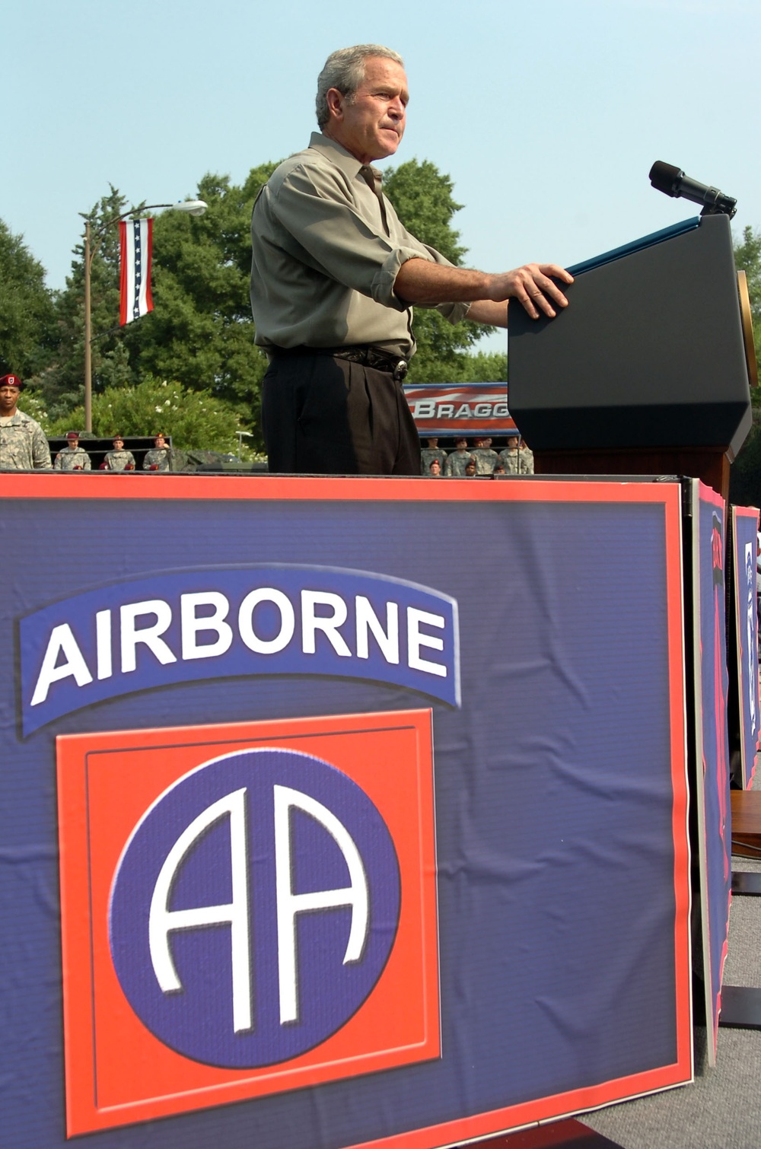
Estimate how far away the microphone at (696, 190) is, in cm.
258.8
